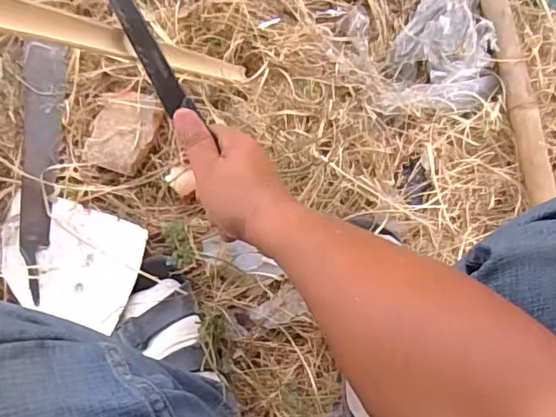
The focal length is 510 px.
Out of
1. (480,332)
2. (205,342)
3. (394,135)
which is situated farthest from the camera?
(394,135)

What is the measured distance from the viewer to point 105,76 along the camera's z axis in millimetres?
663

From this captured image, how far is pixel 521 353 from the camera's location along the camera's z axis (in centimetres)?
23.2

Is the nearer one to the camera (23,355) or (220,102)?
(23,355)

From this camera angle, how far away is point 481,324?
0.246 meters

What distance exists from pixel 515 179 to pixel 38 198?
58.6cm

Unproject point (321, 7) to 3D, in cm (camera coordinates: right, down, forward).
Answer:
(6.0, -26.8, 69.4)

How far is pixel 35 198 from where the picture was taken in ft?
2.089

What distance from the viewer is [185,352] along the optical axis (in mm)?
586

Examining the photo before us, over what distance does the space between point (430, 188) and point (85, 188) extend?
428mm

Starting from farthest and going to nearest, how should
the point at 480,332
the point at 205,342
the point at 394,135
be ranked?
the point at 394,135 → the point at 205,342 → the point at 480,332

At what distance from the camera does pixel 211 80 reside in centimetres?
65.7

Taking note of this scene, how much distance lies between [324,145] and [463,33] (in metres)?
0.225

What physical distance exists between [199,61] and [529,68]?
427mm

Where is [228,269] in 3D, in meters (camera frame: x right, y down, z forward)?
(-0.061, 0.076, 0.644)

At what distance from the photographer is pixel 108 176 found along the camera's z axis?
66.0cm

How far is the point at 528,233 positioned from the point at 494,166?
39.1 cm

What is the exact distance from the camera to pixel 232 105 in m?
0.660

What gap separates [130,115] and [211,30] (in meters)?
0.152

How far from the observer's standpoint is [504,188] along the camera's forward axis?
0.649 metres

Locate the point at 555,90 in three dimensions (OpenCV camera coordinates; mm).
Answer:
(363, -154, 650)

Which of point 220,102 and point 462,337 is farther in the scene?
point 220,102

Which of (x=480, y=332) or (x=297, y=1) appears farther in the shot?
(x=297, y=1)
